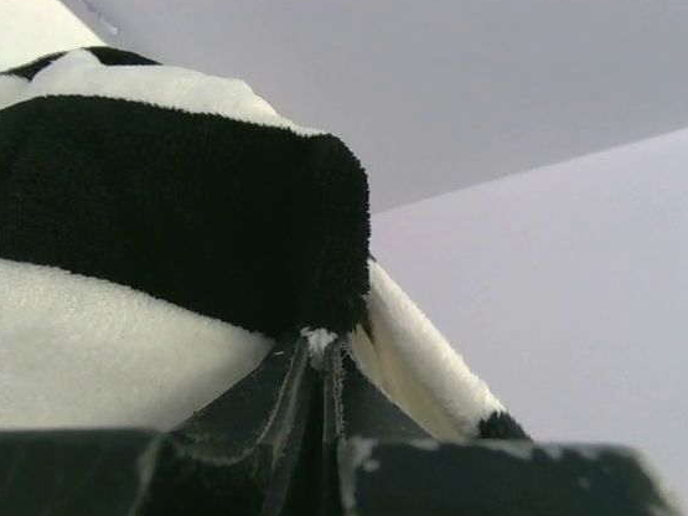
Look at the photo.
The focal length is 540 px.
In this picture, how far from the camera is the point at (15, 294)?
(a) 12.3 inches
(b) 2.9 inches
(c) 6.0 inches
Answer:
c
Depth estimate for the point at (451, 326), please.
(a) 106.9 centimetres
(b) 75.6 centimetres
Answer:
b
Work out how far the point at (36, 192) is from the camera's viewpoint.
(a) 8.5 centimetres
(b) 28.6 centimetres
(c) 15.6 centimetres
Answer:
c
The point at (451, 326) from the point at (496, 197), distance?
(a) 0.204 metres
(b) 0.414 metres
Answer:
a
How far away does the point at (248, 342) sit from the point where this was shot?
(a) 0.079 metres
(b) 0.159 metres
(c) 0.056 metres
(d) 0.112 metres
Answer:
b
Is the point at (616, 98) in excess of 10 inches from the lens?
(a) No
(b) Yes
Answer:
b
